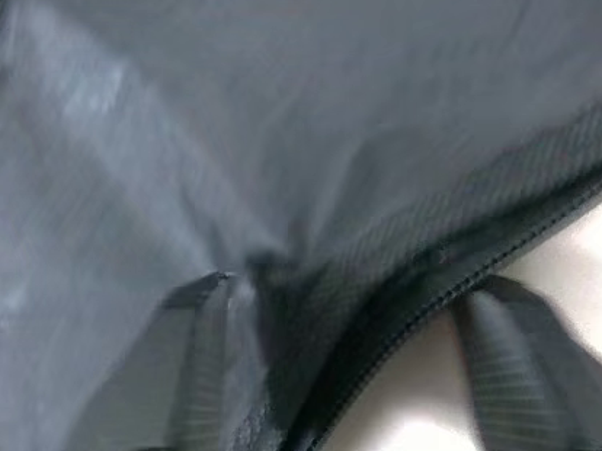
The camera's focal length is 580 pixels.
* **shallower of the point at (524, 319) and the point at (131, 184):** point at (524, 319)
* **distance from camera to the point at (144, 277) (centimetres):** 12
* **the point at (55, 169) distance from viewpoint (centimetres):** 14
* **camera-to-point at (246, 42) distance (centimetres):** 12
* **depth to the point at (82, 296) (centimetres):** 13
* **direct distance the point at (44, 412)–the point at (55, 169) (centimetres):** 6
